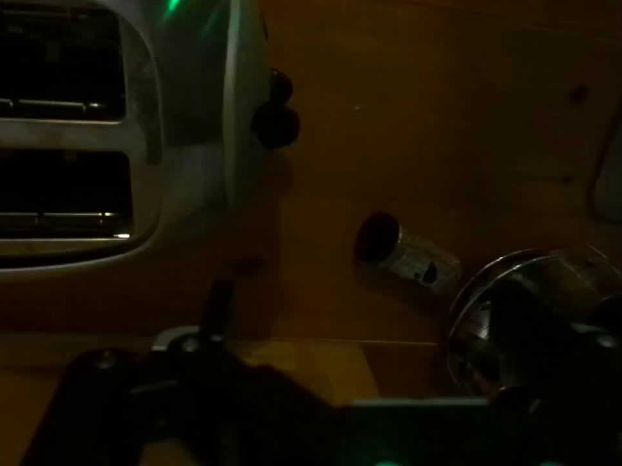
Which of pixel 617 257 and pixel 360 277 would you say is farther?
pixel 617 257

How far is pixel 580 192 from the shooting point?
45.7 centimetres

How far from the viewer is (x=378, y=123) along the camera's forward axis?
0.39 meters

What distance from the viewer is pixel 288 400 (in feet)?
0.28

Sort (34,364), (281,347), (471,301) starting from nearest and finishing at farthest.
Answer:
(34,364) → (471,301) → (281,347)

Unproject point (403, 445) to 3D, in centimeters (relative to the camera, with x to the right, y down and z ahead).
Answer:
(1.4, 3.3, 7.4)

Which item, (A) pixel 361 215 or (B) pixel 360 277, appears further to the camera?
(B) pixel 360 277

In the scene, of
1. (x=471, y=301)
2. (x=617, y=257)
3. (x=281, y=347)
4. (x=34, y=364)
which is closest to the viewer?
(x=34, y=364)

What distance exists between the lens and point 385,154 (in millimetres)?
402

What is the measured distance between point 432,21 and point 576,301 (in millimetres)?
256

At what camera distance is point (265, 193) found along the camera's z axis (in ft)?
1.30

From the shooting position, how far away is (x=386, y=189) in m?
0.42

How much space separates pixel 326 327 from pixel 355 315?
0.101 feet

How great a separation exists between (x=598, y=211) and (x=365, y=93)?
0.849 ft

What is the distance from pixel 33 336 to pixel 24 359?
0.03 metres

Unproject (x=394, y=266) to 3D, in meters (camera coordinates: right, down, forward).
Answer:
(0.070, 0.029, 0.407)

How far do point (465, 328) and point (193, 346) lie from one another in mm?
371

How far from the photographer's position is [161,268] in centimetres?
41.2

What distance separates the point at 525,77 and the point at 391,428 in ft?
1.26

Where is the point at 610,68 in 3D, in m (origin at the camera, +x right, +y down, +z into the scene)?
(0.241, -0.134, 0.405)

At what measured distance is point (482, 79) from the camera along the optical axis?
0.39 meters

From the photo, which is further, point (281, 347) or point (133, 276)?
point (281, 347)

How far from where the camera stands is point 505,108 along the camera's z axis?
40.4 cm
